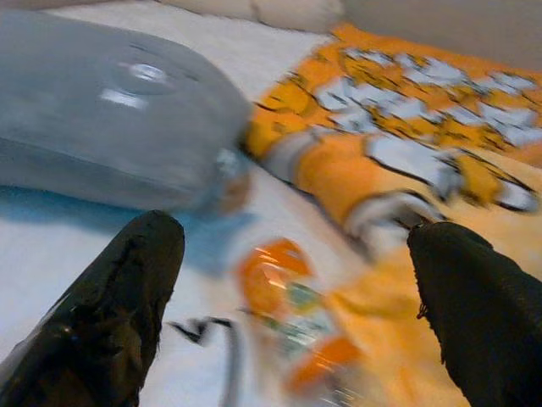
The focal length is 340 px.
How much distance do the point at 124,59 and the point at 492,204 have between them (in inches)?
13.21

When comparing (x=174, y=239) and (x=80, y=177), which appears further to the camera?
(x=80, y=177)

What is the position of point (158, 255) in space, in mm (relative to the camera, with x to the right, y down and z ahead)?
(-27, 13, 81)

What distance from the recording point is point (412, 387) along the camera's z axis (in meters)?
0.203

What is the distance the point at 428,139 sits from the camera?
50.9 centimetres

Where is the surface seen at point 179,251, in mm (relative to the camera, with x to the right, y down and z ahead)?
(-26, 14, 98)

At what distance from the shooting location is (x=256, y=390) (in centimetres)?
20.5

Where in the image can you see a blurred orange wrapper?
(284, 297)

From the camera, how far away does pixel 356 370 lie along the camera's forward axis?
215mm

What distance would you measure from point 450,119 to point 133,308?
2.071ft

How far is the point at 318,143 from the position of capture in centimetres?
36.4

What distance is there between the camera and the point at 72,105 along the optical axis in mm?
249

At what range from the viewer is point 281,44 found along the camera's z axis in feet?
2.833

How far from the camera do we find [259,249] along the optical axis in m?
0.246

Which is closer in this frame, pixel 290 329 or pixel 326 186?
pixel 290 329

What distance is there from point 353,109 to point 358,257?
0.325 meters

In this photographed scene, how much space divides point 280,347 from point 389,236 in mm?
130
